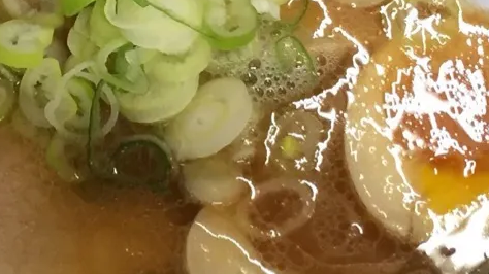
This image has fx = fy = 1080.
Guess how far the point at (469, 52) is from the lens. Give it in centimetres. 24.1 centimetres
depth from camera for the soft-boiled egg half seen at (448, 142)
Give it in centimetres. 22.9 centimetres
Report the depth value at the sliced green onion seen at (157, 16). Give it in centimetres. 21.6 centimetres
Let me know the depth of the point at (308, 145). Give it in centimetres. 23.0 centimetres
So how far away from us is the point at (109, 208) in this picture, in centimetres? 22.6 centimetres
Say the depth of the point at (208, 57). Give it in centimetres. 22.2 centimetres
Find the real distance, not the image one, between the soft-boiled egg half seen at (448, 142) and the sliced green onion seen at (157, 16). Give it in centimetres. 6.8 centimetres
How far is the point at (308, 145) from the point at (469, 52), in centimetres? 4.3 centimetres
